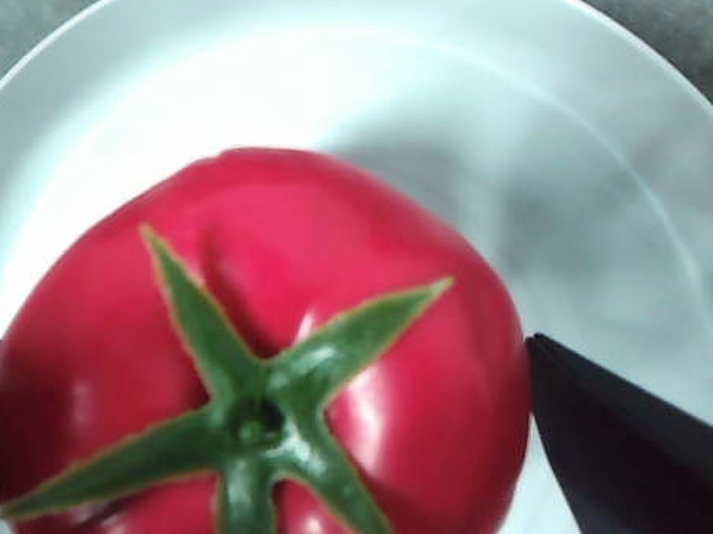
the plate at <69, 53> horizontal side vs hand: Left.
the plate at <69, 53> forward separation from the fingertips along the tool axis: 2 in.
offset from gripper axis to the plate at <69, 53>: 2 in to the left, 2 in up.
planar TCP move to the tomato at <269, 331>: 0 in to the left, 1 in up.
